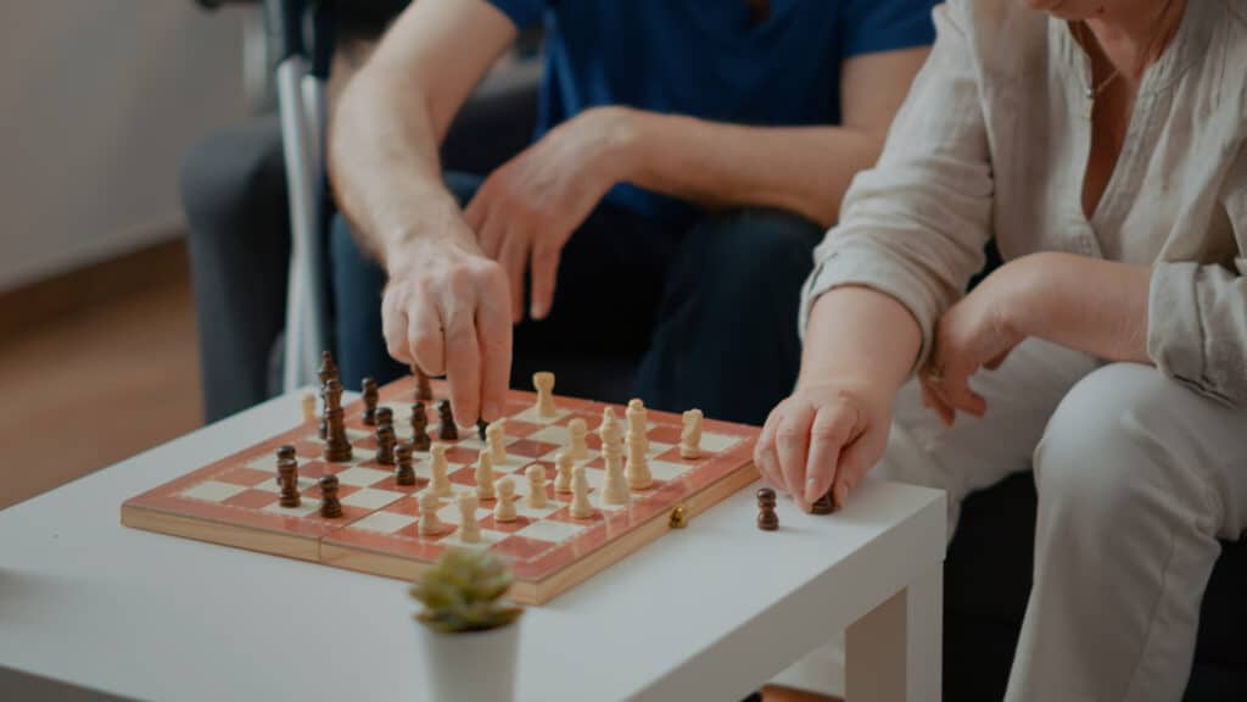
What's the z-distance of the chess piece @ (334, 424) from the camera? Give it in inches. 76.2 in
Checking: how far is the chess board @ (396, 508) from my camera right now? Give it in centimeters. 181.5 cm
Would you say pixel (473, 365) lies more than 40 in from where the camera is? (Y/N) Y
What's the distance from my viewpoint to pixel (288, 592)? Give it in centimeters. 173.3 cm
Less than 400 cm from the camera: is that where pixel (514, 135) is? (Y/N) Y
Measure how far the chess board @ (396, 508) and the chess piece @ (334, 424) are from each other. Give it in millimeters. 142 mm
